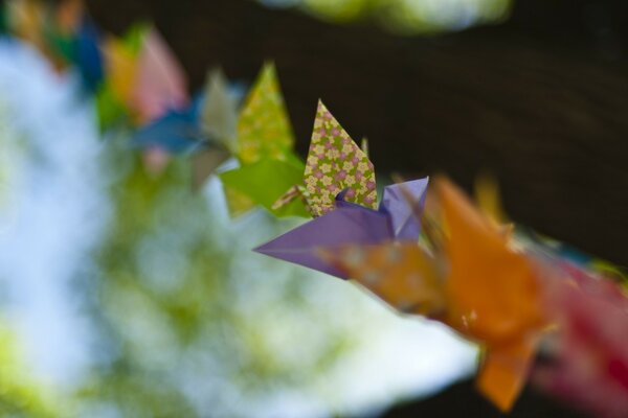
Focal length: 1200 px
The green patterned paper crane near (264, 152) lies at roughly nineteen inches from the camera.
